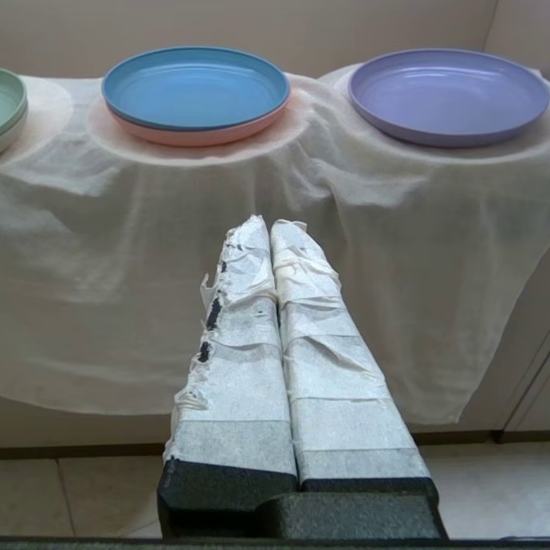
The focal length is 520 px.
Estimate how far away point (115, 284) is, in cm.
46.7
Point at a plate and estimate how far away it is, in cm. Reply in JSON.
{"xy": [448, 94], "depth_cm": 55.4}
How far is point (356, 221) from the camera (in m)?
0.476
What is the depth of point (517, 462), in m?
0.735
